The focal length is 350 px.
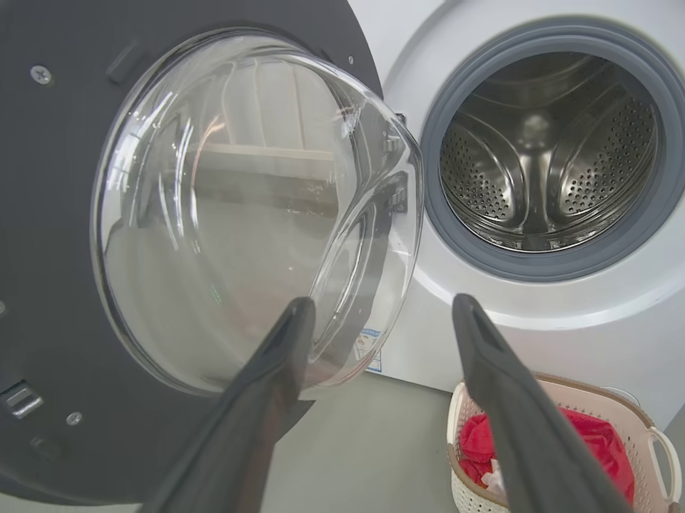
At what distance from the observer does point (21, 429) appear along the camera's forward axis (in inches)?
6.97

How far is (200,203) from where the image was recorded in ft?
0.74

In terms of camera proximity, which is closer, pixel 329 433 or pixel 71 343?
pixel 71 343

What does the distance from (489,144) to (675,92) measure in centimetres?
42.2

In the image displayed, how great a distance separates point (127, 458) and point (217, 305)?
106 mm

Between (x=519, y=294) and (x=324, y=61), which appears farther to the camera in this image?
(x=519, y=294)

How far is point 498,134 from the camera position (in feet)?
2.35

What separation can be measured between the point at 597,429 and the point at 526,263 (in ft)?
0.78

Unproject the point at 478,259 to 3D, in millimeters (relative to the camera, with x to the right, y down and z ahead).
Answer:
(209, 7, 520)

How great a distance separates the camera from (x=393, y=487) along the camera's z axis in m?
0.54

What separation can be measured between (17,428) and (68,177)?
12.1 cm

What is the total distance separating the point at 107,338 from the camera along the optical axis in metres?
0.21

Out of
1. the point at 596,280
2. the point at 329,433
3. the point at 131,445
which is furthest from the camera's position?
the point at 329,433

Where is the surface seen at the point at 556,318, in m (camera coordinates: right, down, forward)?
(0.326, 0.096, 0.502)

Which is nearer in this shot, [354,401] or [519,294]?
[519,294]

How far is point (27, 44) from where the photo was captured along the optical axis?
15.0 centimetres

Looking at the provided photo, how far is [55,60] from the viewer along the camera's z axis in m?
0.16

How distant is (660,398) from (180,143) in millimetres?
695

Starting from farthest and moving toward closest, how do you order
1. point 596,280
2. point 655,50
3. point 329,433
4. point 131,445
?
point 329,433 → point 596,280 → point 655,50 → point 131,445

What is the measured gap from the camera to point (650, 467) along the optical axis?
0.42 m

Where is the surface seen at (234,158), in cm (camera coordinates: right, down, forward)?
(-7.1, -6.4, 23.8)

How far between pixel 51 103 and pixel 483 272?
0.51 metres

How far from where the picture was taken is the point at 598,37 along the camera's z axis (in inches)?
12.91
